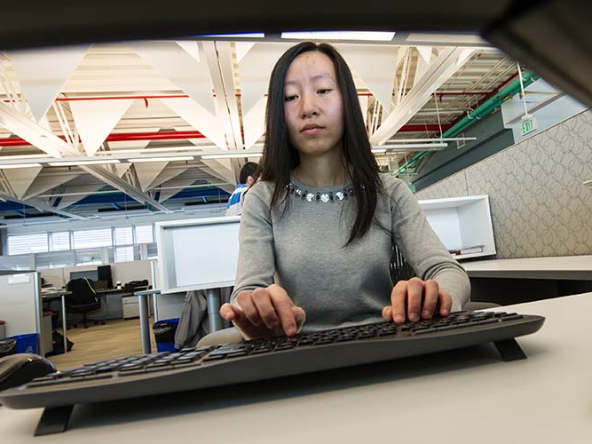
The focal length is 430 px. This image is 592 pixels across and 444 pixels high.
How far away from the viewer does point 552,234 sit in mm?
2167

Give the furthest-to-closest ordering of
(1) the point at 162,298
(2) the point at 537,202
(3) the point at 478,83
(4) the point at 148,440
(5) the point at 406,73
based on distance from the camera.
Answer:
1. (3) the point at 478,83
2. (5) the point at 406,73
3. (1) the point at 162,298
4. (2) the point at 537,202
5. (4) the point at 148,440

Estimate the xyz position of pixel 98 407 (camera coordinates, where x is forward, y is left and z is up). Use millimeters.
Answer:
(394, 186, -174)

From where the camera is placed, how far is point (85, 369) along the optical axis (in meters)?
0.40

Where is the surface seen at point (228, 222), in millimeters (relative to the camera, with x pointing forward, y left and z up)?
(2869, 458, -3)

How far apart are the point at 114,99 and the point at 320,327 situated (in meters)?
5.31

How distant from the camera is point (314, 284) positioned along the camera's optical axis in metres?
0.89

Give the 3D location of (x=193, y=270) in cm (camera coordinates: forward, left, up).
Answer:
(283, 68, -32)

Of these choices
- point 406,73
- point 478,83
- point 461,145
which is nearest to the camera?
point 406,73

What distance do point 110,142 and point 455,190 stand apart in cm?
595

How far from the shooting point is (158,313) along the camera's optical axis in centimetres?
408

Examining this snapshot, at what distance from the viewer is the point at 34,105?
3.80m

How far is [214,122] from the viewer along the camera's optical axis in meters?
5.55

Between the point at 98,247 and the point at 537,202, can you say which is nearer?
the point at 537,202

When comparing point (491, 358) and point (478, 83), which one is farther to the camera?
point (478, 83)

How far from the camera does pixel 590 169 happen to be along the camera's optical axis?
6.22 ft

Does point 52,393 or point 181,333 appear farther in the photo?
point 181,333

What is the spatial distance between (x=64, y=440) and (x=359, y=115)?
31.3 inches

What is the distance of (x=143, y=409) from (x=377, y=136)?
6.23m

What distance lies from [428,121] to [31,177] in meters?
7.54

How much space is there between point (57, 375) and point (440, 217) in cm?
287

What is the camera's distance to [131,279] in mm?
9372

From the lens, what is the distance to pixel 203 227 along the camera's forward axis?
2.85 meters
